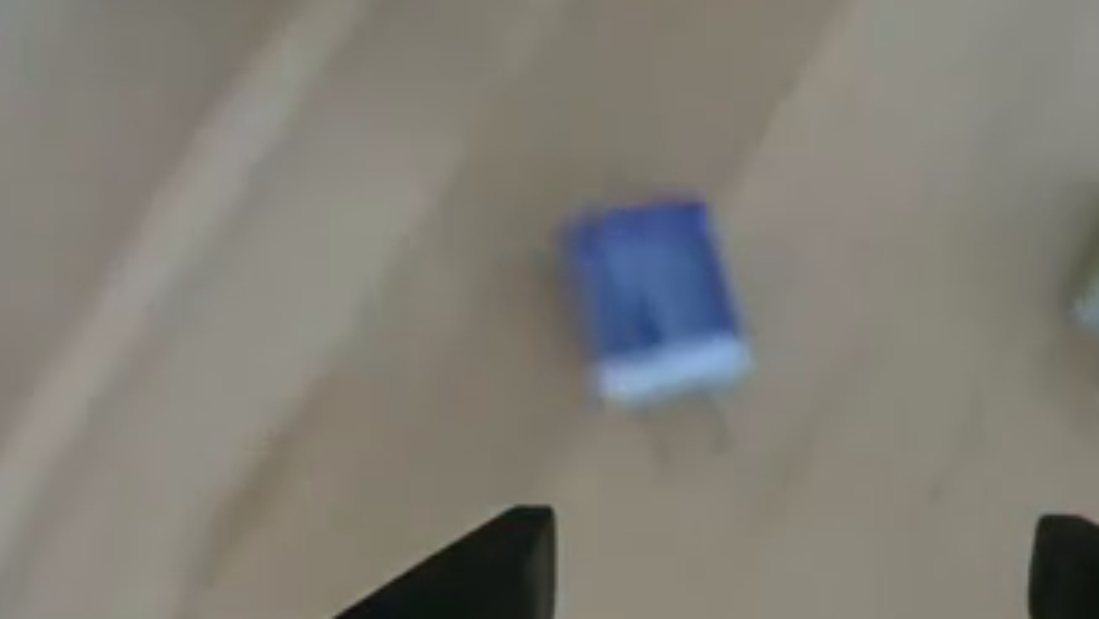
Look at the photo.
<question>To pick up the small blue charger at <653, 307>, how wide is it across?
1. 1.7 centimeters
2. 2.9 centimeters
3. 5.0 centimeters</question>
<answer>2</answer>
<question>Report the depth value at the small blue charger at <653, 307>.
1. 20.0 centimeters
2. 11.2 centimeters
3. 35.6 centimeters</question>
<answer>1</answer>
